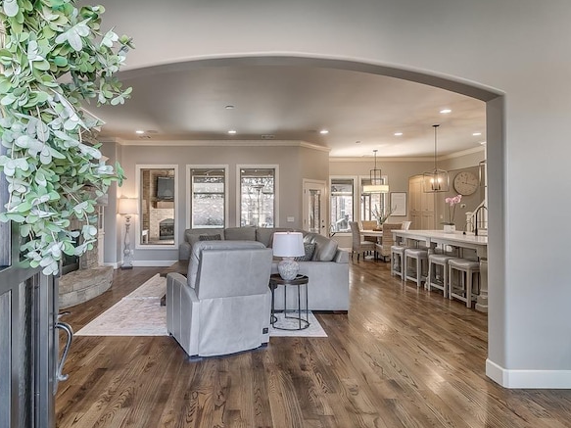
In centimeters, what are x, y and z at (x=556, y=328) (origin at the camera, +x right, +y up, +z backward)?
(198, -84, -268)

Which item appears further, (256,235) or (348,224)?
(348,224)

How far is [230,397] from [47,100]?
2262 millimetres

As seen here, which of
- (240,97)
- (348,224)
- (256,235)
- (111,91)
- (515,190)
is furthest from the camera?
(348,224)

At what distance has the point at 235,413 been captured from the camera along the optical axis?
88.8 inches

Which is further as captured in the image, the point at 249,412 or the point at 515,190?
the point at 515,190

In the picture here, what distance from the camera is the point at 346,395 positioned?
252 cm

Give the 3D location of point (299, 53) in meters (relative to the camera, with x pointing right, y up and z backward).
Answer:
(0.10, 1.15, -2.61)

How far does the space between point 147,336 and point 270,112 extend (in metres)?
3.92

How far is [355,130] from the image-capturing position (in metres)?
7.38

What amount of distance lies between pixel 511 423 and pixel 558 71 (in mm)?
2462

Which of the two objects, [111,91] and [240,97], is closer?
[111,91]

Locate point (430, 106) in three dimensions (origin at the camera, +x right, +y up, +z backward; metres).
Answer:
(2.26, 1.68, -5.73)

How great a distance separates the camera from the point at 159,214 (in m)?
8.57

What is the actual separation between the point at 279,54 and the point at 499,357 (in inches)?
109

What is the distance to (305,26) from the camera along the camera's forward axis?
2.64 meters

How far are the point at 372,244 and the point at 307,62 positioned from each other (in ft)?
23.8

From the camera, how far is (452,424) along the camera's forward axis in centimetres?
219

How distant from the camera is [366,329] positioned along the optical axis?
157 inches

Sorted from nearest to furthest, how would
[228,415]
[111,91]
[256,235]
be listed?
[111,91] < [228,415] < [256,235]

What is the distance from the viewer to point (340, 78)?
4.52 metres

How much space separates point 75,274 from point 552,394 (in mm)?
5704

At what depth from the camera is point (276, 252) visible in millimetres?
3715
